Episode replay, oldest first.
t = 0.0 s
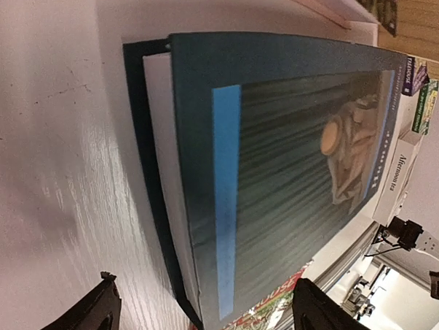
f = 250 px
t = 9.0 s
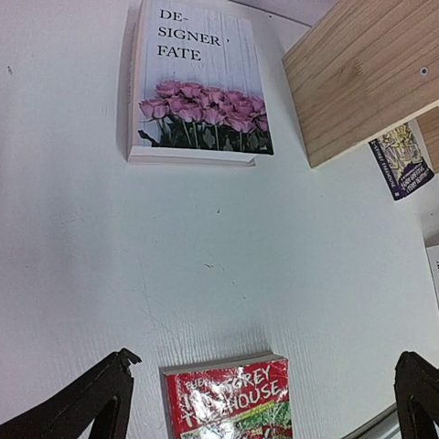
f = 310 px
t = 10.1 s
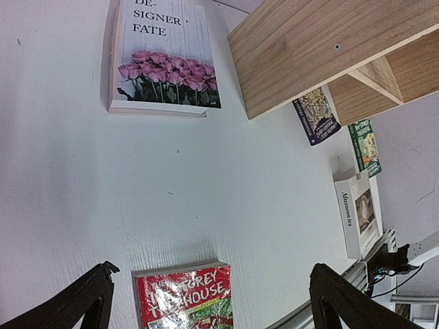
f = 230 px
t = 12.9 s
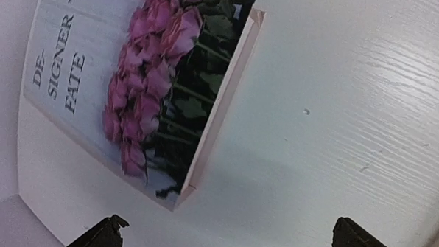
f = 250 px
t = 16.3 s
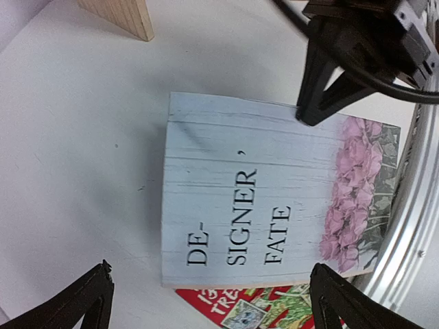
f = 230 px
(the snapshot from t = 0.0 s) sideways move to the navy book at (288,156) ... 4 cm to the right
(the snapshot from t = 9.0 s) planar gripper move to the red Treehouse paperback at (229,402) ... 4 cm to the left and 20 cm down
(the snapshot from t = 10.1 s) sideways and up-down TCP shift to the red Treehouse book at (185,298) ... 4 cm to the left and 19 cm down
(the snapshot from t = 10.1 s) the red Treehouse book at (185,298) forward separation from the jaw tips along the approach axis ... 11 cm
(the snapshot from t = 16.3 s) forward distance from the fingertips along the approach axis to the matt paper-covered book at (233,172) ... 9 cm
